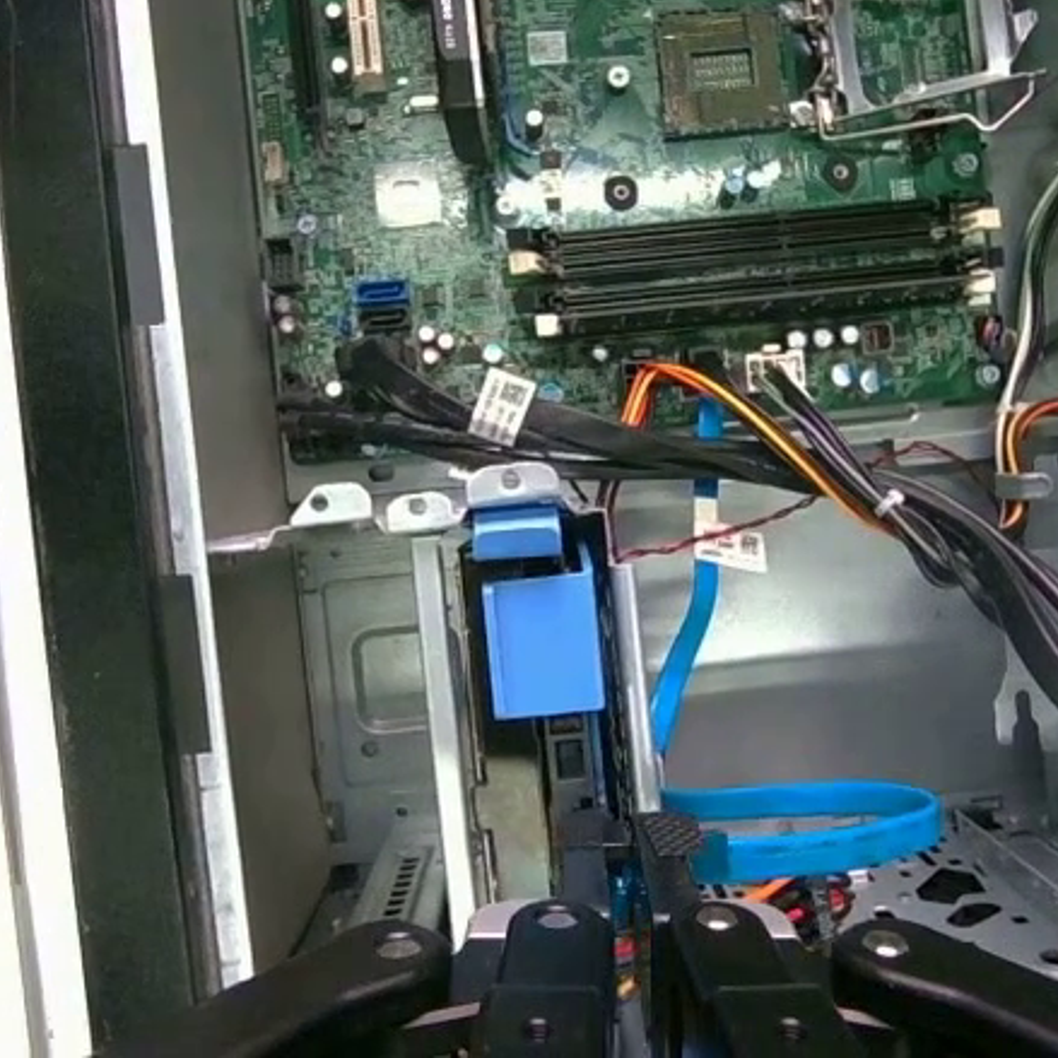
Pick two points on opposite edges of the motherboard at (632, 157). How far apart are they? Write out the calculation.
Real size ≈ 24.2 cm
Endpoints: (259, 157), (982, 157)
Size in pixels = 982 − 259 = 723 px
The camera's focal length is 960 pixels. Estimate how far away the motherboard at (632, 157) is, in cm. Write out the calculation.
Distance from the camera = focal length × real size / size in pixels = 960 × 24.2 / 723 = 32.1 cm
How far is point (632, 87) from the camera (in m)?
0.321
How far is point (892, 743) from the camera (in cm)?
34.2
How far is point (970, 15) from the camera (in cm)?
31.6
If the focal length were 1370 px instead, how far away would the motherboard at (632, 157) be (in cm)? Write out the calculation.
Distance from the camera = focal length × real size / size in pixels = 1370 × 24.2 / 723 = 45.9 cm
